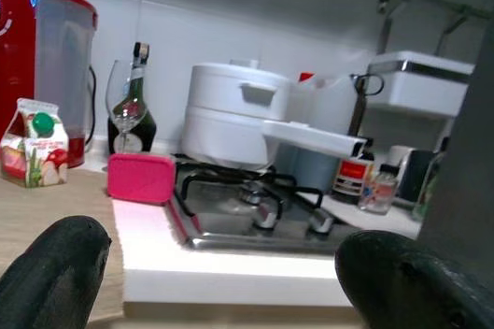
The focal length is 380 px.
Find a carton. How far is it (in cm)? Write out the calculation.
Position in the image: (35, 145)
Opposite edges: (31, 187), (36, 100)
Size in the image = sqrt((36 - 31)^2 + (187 - 100)^2) = 87 px
Real size ≈ 12.3 cm
Depth = focal length * real size / size in the image = 380 * 12.3 / 87 = 53.7 cm
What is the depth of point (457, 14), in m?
0.963
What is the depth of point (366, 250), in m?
0.090
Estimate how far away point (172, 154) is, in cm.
85.0
